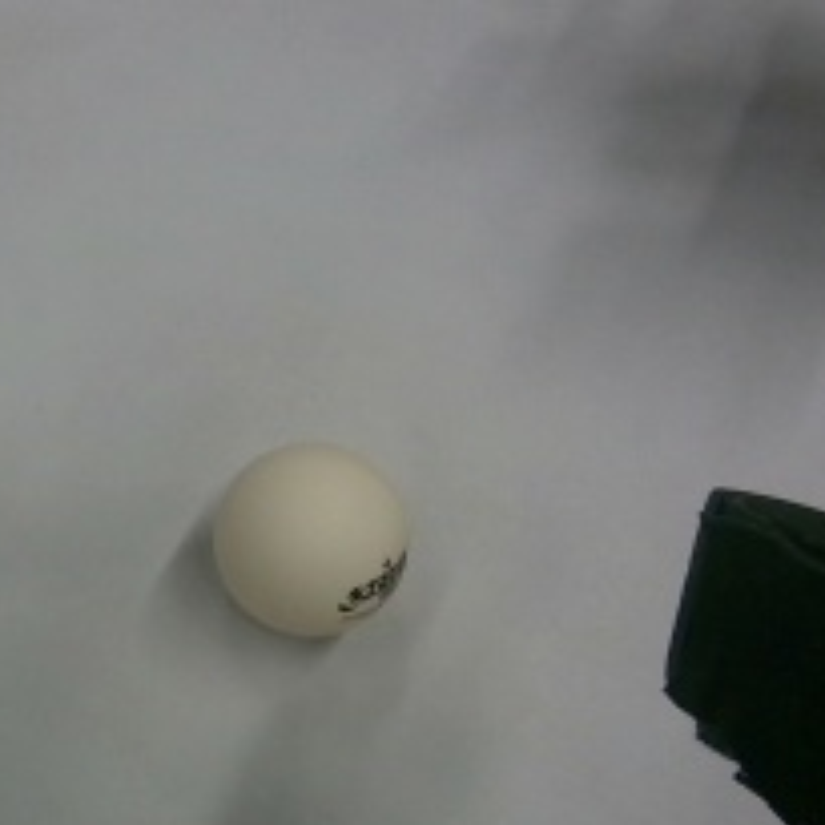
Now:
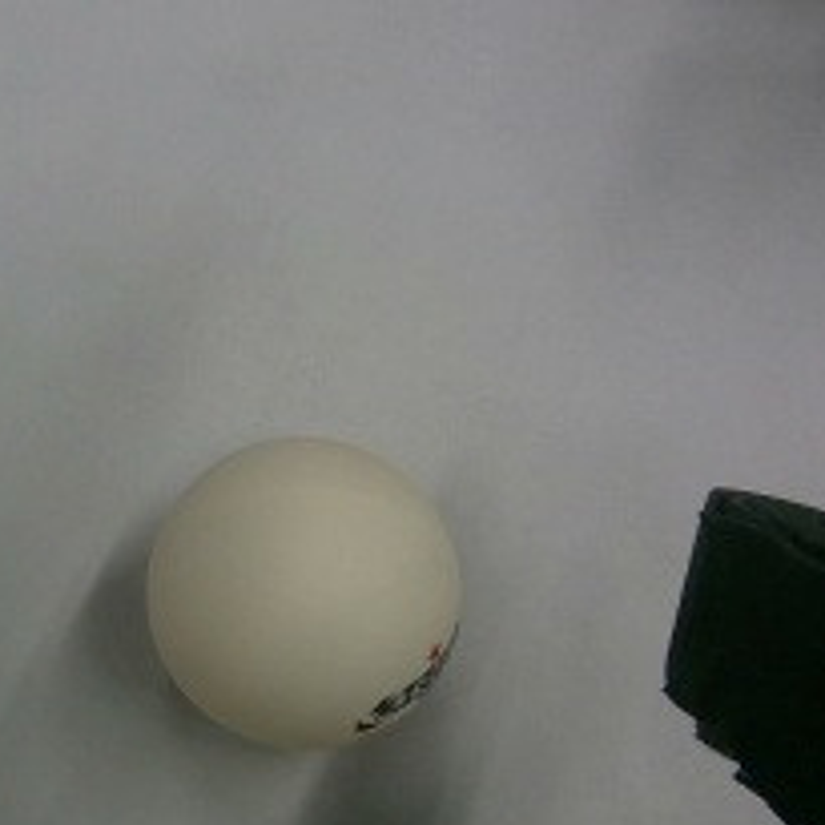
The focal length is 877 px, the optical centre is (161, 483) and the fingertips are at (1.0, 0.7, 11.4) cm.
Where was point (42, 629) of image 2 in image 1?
[138, 578]
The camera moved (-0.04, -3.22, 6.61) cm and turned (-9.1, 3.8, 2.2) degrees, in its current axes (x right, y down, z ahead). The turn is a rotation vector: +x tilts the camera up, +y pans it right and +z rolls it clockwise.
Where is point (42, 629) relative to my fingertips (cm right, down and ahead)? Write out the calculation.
Same point in image 1: (138, 578)
Lens distortion: small
Corrected for the turn = (138, 578) rotated by (9.1, -3.8, -2.2) degrees = (81, 440)
Disparity in y = 440 - 629 = -189 px
Pixels from centre = 440 - 483 = -43 px
Depth = (focal length * move down - pixels from centre * move ahead) / disparity = (877 * (-3.22) - (-43) * 6.61) / (-189) = (-2823.94 - (-284.23)) / (-189) = -2539.71 / (-189) = 13.4 cm
Right of the camera = (x - centre x) * depth / focal length = (42 - 161) * 13.4 / 877 = -1.8 cm
Down from the camera = (y - centre y) * depth / focal length = (629 - 483) * 13.4 / 877 = 2.2 cm
From the fingertips = (right, down, depth) - fingertips = (-1.8, 2.2, 13.4) - (1.0, 0.7, 11.4) = (-2.8, 1.5, 2.0) cm
If I closed now, would that point be between the fingertips? no
